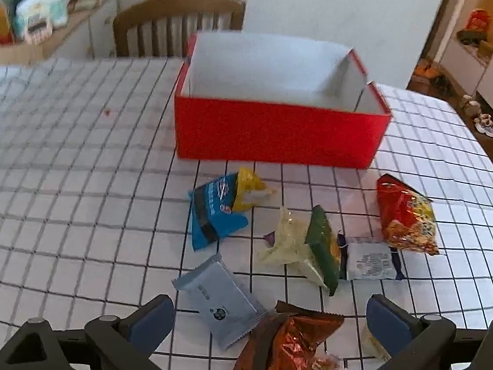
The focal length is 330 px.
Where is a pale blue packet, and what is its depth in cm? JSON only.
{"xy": [228, 308], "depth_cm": 30.9}
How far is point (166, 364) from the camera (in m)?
0.279
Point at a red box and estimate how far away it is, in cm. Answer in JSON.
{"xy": [221, 118], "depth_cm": 38.1}
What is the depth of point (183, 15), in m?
0.888
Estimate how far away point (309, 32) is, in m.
1.164
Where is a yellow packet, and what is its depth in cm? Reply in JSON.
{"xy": [250, 194], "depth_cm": 38.5}
